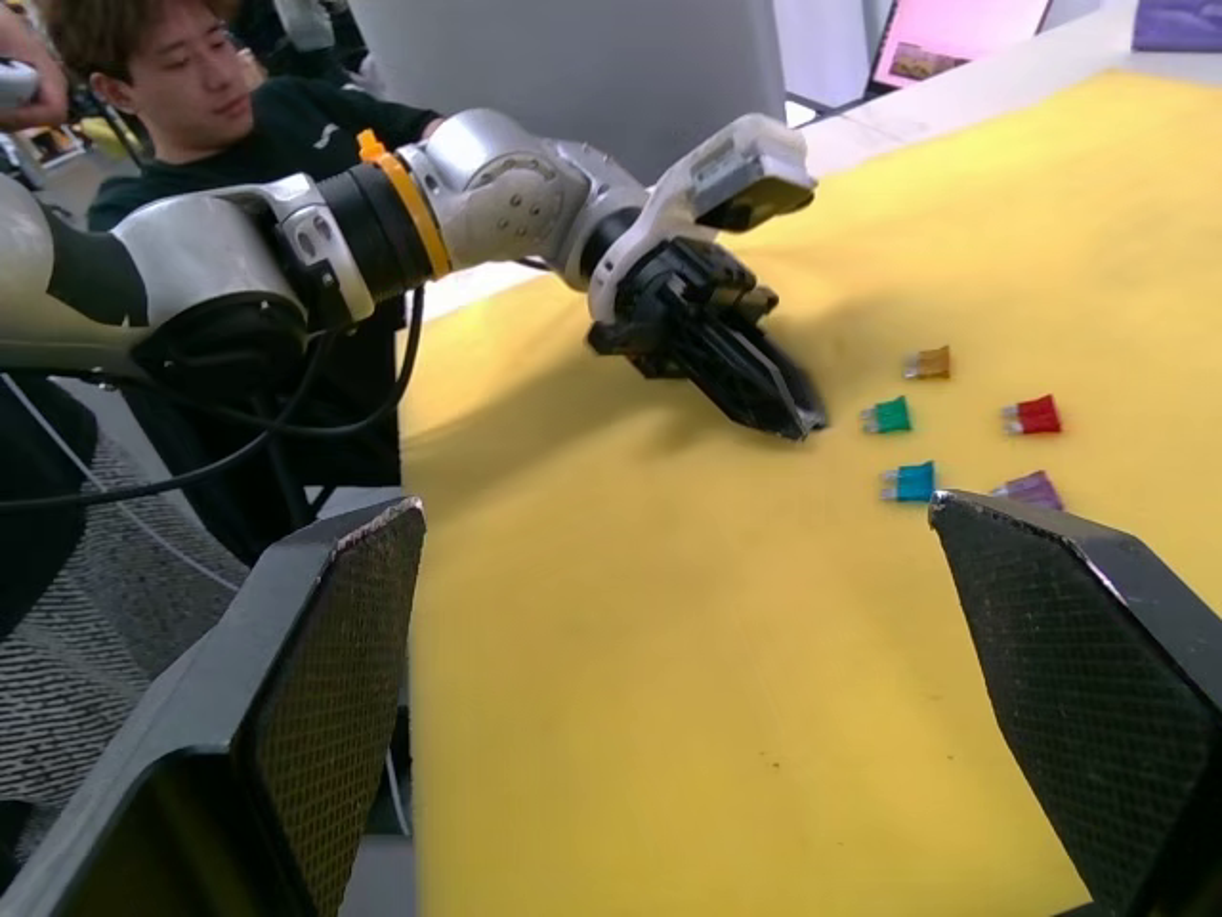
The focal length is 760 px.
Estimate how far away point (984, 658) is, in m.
0.093
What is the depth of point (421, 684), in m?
0.262
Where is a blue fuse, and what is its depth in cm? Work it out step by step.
Position in the image: (909, 486)
Edge pixels: (884, 481), (934, 481)
Size in the image = 934 − 884 = 50 px
Real size ≈ 1.7 cm
Distance = focal length × real size ÷ size in the image = 760 × 1.7 ÷ 50 = 25.8 cm
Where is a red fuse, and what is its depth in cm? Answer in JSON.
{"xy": [1028, 419], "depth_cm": 27.0}
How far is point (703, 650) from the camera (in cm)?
24.0
